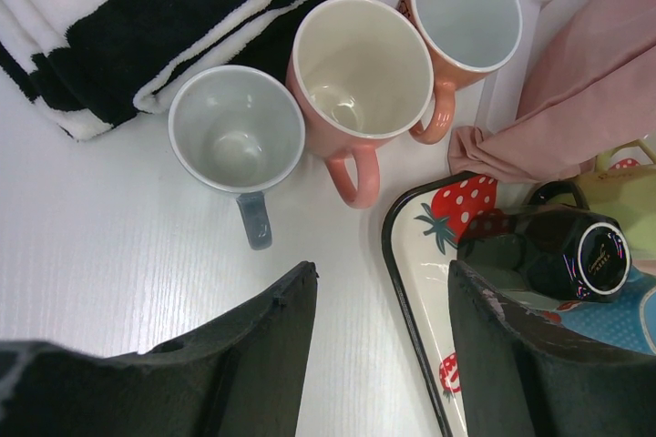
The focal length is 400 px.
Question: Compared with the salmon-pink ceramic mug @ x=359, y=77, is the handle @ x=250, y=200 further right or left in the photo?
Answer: left

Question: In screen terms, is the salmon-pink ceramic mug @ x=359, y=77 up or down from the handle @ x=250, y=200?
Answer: up

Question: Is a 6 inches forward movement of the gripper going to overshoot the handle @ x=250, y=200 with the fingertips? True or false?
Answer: true

